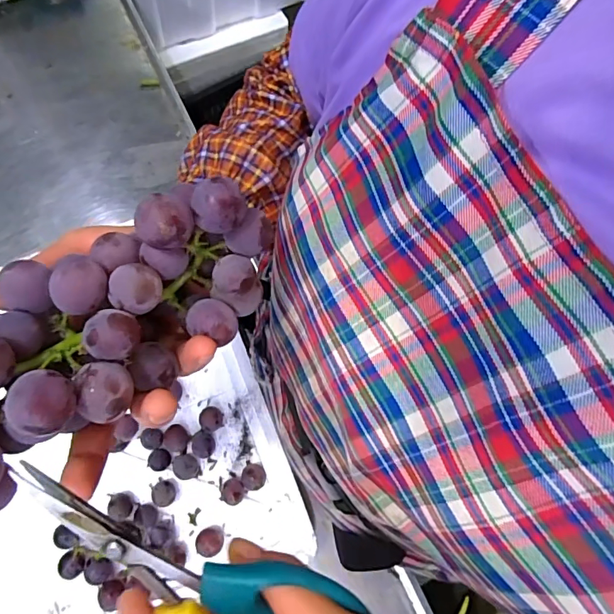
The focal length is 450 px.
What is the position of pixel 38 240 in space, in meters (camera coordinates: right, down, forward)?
(-0.316, -0.079, 0.501)

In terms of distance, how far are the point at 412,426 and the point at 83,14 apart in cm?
69.1

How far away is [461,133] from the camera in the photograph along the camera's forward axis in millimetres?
172

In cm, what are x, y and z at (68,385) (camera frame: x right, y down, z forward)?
(-9.1, 3.0, 16.5)

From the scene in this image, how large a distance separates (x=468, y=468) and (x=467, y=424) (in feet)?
0.059

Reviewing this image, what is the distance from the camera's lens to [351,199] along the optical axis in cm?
21.5

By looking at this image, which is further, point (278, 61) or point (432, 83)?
point (278, 61)

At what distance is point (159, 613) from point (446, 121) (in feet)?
0.706

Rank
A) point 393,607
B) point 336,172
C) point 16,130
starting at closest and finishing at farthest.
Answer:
point 336,172
point 393,607
point 16,130

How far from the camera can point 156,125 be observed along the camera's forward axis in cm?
55.5

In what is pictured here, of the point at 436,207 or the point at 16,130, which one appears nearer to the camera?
the point at 436,207

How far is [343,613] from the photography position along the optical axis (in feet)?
0.563

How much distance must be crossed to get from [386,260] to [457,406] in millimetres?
71

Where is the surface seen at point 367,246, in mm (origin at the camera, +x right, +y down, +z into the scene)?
(27, -28, 210)

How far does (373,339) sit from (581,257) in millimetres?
94

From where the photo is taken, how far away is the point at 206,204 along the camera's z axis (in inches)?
7.39

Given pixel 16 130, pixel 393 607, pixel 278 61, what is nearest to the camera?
pixel 278 61

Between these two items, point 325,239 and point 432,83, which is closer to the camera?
point 432,83

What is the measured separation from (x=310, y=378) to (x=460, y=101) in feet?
0.570

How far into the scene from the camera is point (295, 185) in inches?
9.56

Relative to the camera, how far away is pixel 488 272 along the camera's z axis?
0.187m

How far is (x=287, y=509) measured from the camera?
1.400ft

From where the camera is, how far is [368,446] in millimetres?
236
